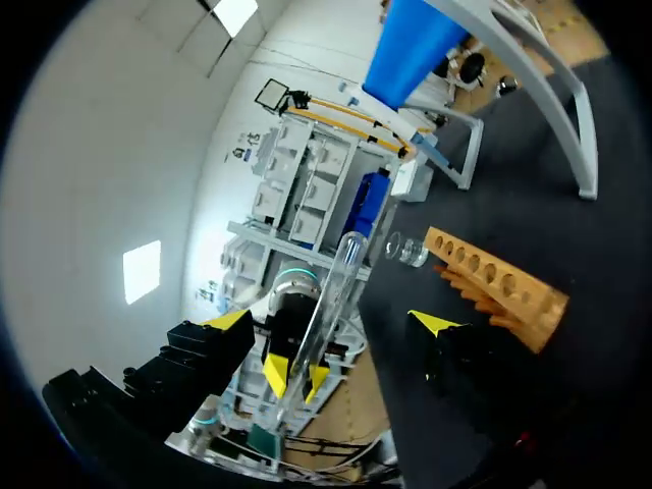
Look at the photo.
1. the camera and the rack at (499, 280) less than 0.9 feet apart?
yes
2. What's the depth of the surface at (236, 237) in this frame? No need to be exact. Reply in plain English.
I'd say 7 feet.
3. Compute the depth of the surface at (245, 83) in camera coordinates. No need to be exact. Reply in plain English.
That's 7 feet.
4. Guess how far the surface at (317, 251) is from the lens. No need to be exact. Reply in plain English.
Its depth is about 6 feet.
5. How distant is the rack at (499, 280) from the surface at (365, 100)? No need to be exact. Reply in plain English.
~1 foot
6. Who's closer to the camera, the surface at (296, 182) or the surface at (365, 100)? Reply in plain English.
Closer: the surface at (365, 100)
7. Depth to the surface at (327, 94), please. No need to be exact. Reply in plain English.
Approximately 7 feet.
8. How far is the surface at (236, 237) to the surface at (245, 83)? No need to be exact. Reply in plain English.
approx 6 feet
